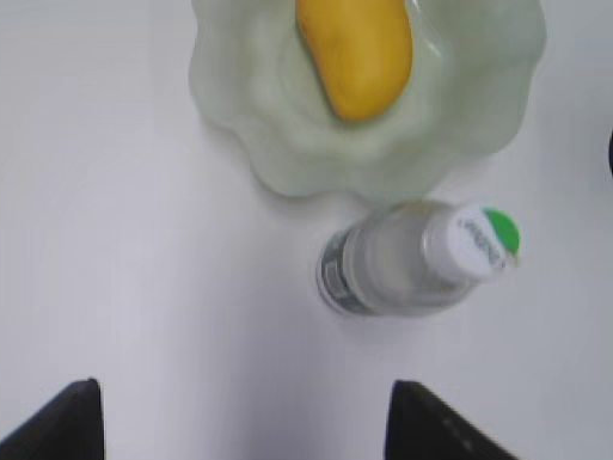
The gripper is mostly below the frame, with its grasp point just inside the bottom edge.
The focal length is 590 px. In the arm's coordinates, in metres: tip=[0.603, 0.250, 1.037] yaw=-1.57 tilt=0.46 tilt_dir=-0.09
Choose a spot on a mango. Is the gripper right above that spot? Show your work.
Mango: pixel (359, 41)
Going straight down, the gripper lands at: (217, 356)
Offset right in the picture ≈ 0.078 m
Offset up in the picture ≈ 0.186 m
Picture right, in the arm's axes = (cos(yaw), sin(yaw)) = (cos(-1.57), sin(-1.57)) = (0.001, -1.000)
Picture up, in the arm's axes = (-sin(yaw), cos(yaw)) = (1.000, 0.001)
Move = offset right × picture right + offset up × picture up = 0.078 × (0.001, -1.000) + 0.186 × (1.000, 0.001) = (0.186, -0.078) m
Goal = tip + move = (0.603, 0.250) + (0.186, -0.078) = (0.789, 0.172) m
Length of the move = √(0.186² + (-0.078)²) = 0.202 m
Lined up (within 0.02 m)? 0.202 ≥ 0.02, so no
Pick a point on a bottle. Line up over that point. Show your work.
Bottle: pixel (410, 262)
Going straight down, the gripper lands at: (217, 356)
Offset right in the picture ≈ 0.079 m
Offset up in the picture ≈ 0.050 m
Picture right, in the arm's axes = (cos(yaw), sin(yaw)) = (cos(-1.57), sin(-1.57)) = (0.001, -1.000)
Picture up, in the arm's axes = (-sin(yaw), cos(yaw)) = (1.000, 0.001)
Move = offset right × picture right + offset up × picture up = 0.079 × (0.001, -1.000) + 0.050 × (1.000, 0.001) = (0.050, -0.079) m
Goal = tip + move = (0.603, 0.250) + (0.050, -0.079) = (0.653, 0.171) m
Length of the move = √(0.050² + (-0.079)²) = 0.093 m
Lined up already (within 0.02 m)? 0.093 ≥ 0.02, so no
